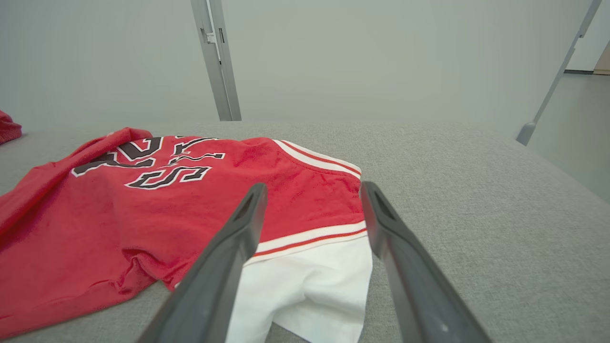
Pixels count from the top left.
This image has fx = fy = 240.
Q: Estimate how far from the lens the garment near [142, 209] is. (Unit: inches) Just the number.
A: 7.4
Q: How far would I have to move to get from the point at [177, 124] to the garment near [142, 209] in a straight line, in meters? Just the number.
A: 0.299
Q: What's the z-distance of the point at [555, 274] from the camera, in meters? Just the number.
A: 0.187
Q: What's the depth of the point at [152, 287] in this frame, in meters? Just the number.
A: 0.180
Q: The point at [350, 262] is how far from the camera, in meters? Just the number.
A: 0.180
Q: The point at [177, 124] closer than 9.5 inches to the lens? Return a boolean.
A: False
